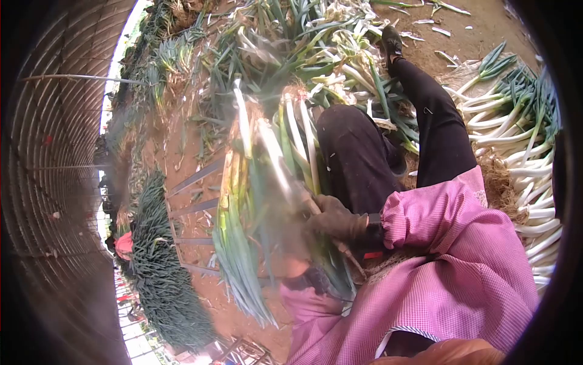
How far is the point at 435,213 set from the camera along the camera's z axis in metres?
0.229

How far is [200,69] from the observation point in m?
1.389

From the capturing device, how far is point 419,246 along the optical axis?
0.785 feet

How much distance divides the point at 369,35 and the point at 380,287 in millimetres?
1006

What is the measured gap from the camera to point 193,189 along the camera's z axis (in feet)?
4.589

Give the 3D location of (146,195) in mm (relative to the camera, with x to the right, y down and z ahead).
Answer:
(-1552, 195, 1677)

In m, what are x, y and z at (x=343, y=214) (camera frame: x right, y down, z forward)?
(0.111, 0.068, 0.329)

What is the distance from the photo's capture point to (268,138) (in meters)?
0.524

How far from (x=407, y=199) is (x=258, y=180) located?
1.469 ft

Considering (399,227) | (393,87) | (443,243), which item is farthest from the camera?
(393,87)

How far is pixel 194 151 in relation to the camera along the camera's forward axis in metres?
1.418

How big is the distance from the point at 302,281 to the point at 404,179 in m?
0.593

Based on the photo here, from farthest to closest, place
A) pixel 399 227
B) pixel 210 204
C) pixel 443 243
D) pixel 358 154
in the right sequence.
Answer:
pixel 210 204
pixel 358 154
pixel 399 227
pixel 443 243

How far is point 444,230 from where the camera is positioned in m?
0.199

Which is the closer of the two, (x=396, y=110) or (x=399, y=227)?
(x=399, y=227)

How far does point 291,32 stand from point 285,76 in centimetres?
29.3

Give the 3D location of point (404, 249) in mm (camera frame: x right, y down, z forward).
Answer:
(222, 132, 273)

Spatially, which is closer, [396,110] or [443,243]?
[443,243]

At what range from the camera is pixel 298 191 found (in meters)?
0.391

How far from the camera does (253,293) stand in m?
0.587

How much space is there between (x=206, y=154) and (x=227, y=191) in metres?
0.846

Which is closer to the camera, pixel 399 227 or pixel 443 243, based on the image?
pixel 443 243

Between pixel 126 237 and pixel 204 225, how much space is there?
166.8 centimetres
